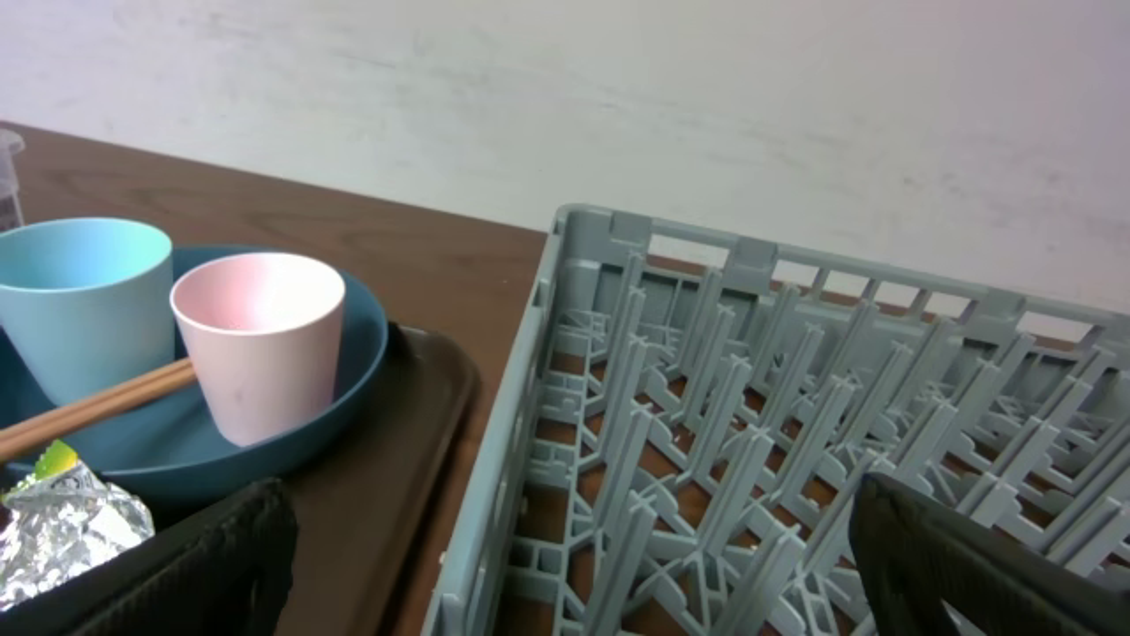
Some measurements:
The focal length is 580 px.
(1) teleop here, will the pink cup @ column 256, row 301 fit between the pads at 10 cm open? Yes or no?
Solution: Yes.
